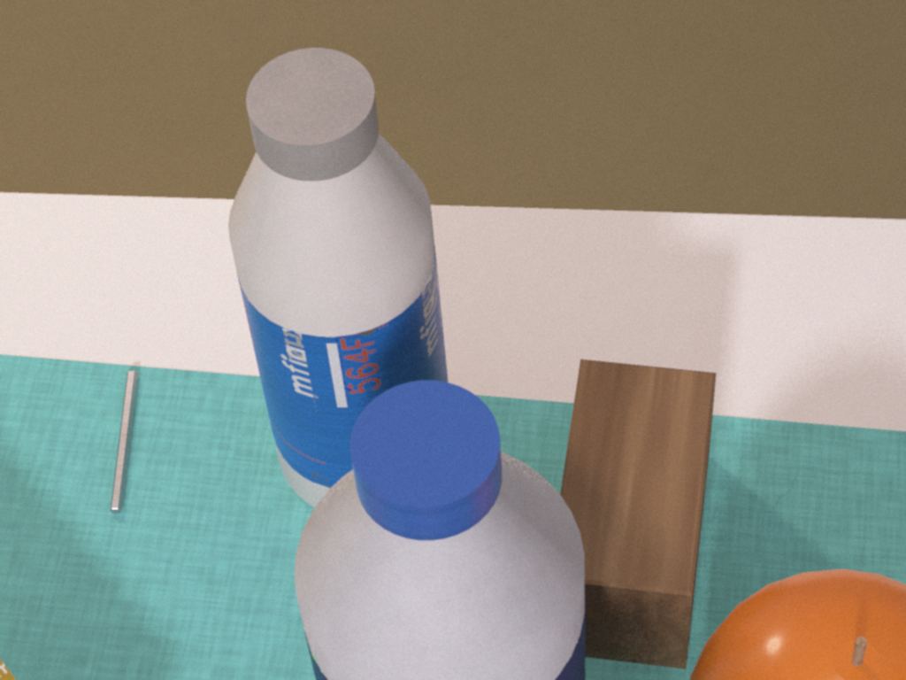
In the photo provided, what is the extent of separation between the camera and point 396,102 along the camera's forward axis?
5.385 feet

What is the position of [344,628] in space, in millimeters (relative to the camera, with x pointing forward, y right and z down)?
(452, -23, 61)

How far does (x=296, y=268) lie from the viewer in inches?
20.40

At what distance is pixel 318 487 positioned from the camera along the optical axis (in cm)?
59.9

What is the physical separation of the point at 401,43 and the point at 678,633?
3.812 ft

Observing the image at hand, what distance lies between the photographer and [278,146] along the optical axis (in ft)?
1.619

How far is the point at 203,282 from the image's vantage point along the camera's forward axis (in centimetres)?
66.0

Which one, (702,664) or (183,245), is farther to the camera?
(183,245)

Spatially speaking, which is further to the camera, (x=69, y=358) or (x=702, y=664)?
(x=69, y=358)

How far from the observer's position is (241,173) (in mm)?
1609

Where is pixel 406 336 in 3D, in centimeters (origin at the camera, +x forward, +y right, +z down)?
(54.6, -1.2, -0.1)

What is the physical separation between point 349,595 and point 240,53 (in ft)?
4.163

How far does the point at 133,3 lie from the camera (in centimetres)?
171.5

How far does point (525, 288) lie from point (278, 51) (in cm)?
105.9

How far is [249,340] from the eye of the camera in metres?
0.646

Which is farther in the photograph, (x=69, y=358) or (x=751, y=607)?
(x=69, y=358)

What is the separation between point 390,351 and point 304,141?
7.5cm
